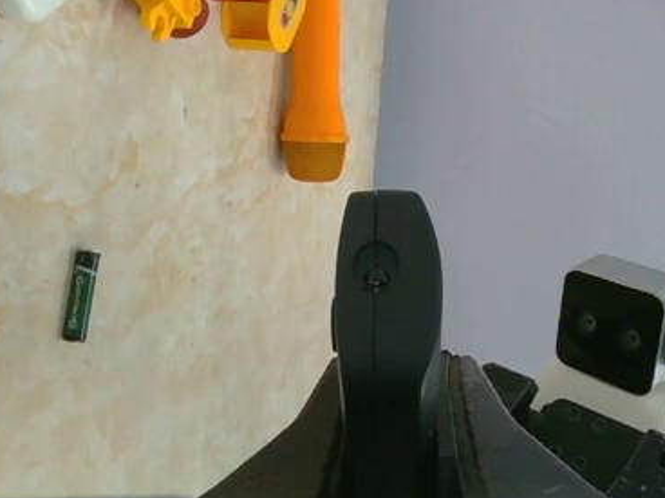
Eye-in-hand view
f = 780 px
The depth at point (315,91) is 56 centimetres.
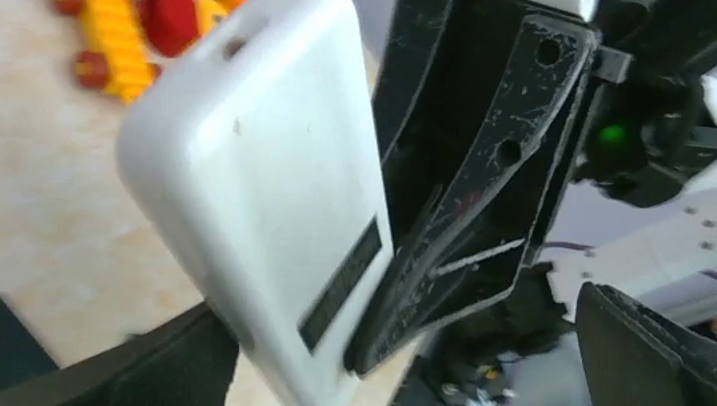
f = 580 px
The depth at point (542,130) is 17 centimetres.
